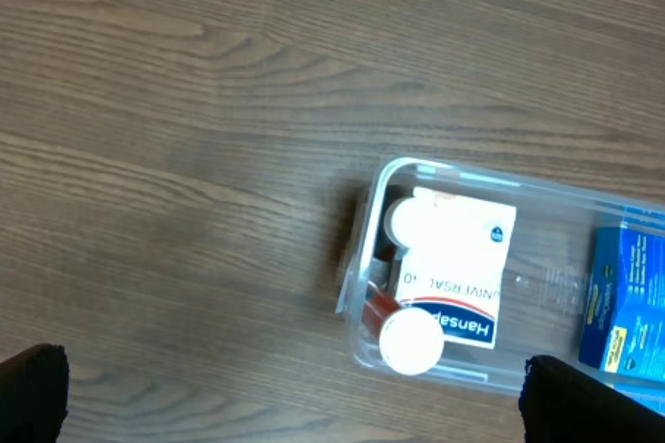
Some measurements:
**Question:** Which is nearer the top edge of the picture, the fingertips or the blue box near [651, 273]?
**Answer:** the blue box near [651, 273]

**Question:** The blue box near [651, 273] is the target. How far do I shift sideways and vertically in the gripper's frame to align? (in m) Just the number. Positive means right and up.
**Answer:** 0.277, -0.137

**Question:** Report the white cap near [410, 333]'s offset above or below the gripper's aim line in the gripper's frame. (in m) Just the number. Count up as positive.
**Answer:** -0.095

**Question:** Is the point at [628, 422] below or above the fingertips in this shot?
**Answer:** below

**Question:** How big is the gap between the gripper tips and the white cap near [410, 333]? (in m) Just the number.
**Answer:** 0.165

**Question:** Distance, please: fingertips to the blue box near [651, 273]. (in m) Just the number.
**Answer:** 0.388

